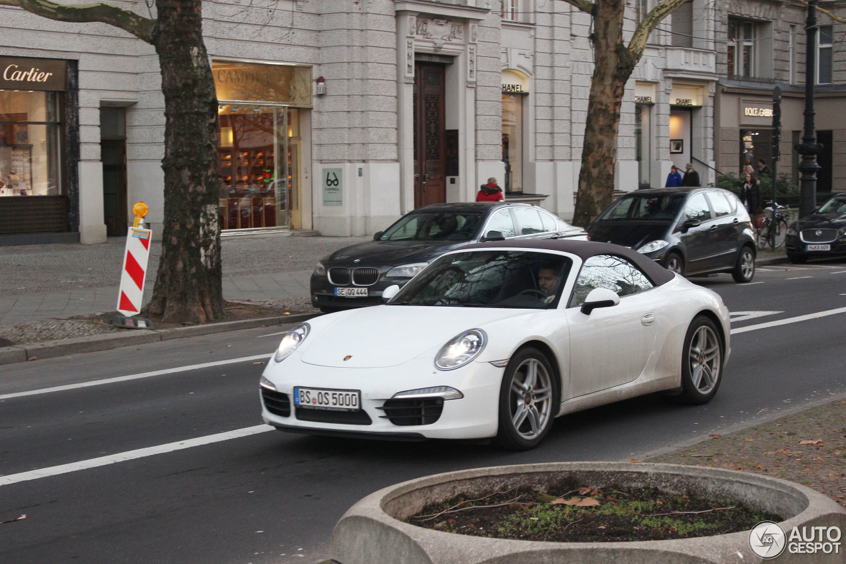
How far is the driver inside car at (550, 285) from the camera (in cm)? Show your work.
Opposite edges: (549, 266), (549, 303)
Actual size ~ 25.3 cm
Size in pixels = 303 - 266 = 37 px
Focal length ~ 1080 px
Distance = focal length * actual size / size in pixels = 1080 * 25.3 / 37 = 738.5 cm
